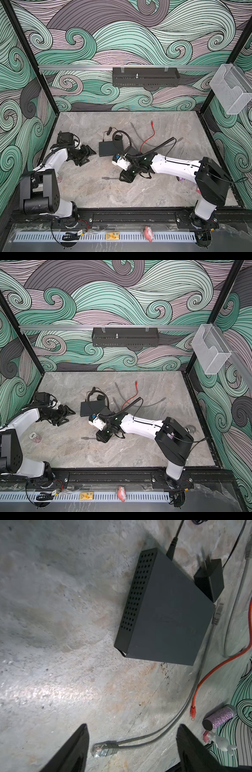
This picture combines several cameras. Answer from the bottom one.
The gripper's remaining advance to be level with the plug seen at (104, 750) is 2.5in.
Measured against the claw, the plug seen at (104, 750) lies left.
